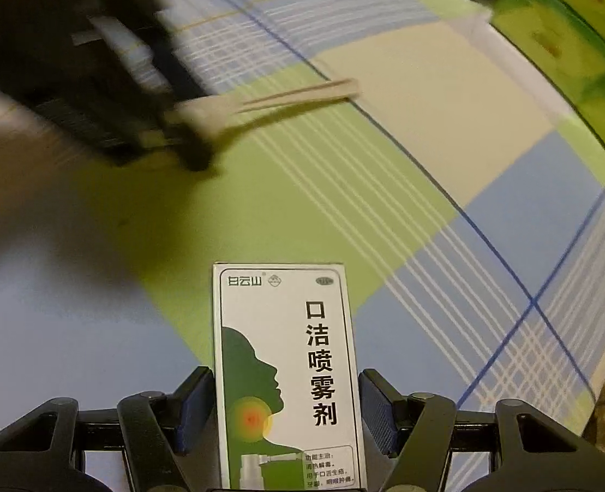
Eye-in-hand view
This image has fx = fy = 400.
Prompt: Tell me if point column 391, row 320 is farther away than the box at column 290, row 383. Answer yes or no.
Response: Yes

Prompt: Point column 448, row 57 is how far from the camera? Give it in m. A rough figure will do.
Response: 0.31 meters

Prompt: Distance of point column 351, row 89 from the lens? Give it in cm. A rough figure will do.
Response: 26 centimeters

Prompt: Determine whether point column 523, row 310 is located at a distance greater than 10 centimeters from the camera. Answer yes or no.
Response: Yes

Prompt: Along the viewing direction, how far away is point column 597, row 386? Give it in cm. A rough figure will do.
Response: 21 centimeters

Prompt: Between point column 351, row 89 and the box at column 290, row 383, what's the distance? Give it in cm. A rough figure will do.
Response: 20 centimeters

